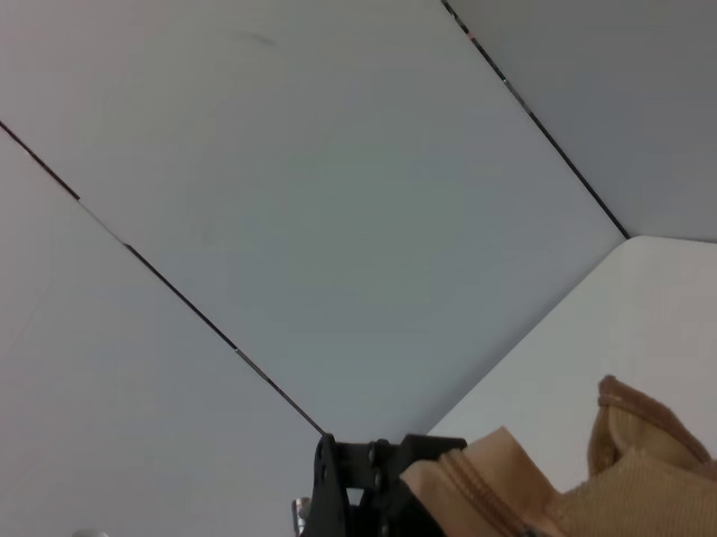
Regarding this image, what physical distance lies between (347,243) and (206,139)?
0.181 m

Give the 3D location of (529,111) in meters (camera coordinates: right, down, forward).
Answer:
(0.181, -0.177, 0.756)

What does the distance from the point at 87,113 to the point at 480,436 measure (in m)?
0.499

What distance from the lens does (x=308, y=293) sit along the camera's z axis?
73.3cm

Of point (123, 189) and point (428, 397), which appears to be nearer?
point (123, 189)

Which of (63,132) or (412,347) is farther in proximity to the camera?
(412,347)

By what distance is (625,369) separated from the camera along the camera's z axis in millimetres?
600

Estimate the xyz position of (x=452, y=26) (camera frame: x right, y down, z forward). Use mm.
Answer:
(91, -260, 726)

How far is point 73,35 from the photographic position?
25.78 inches

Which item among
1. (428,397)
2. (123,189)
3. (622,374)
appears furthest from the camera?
(428,397)

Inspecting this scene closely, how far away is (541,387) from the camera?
67.1 centimetres

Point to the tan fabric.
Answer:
[482,487]

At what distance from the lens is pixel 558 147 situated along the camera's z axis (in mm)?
767

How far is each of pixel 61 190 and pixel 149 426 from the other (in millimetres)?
256

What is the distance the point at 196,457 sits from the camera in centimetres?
73.1

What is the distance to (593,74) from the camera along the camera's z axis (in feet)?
2.047

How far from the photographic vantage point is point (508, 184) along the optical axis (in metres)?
0.761

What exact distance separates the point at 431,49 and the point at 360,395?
386 millimetres
